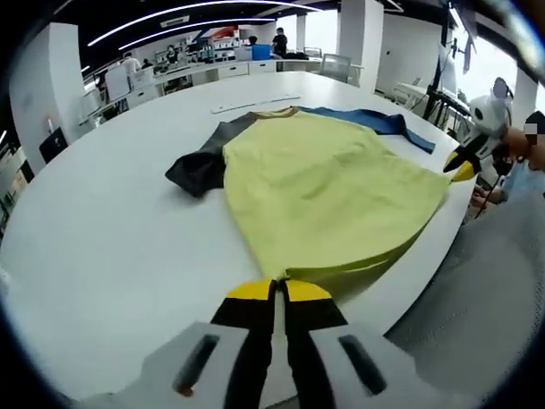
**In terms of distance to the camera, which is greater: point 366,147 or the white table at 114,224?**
Point 366,147

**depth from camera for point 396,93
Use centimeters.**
217.9 centimeters

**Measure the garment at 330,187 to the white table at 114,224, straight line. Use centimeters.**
33.3 centimeters

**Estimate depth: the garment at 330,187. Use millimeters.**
243 millimeters

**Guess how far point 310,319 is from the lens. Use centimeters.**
6.9 centimeters

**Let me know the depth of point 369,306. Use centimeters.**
14.8 centimeters

